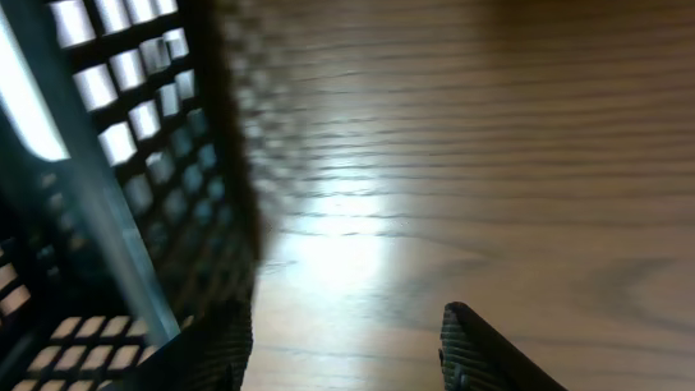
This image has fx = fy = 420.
Identify the one closer to the camera: the spot at pixel (x=289, y=266) or the spot at pixel (x=339, y=46).
[A] the spot at pixel (x=339, y=46)
[B] the spot at pixel (x=289, y=266)
Answer: [A] the spot at pixel (x=339, y=46)
How far from the camera would you say the spot at pixel (x=496, y=68) is?
[A] 14.1 cm
[B] 9.3 cm
Answer: [A] 14.1 cm
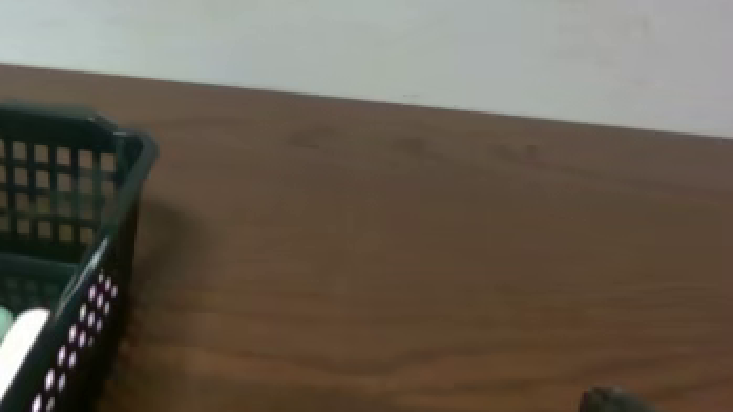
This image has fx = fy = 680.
Identify the one closer to the camera: the spot at pixel (x=391, y=268) or the spot at pixel (x=28, y=131).
[A] the spot at pixel (x=391, y=268)
[B] the spot at pixel (x=28, y=131)
Answer: [B] the spot at pixel (x=28, y=131)
How far from the camera would you say the spot at pixel (x=463, y=51) is?
[A] 60.4 cm
[B] 28.7 cm
Answer: [A] 60.4 cm
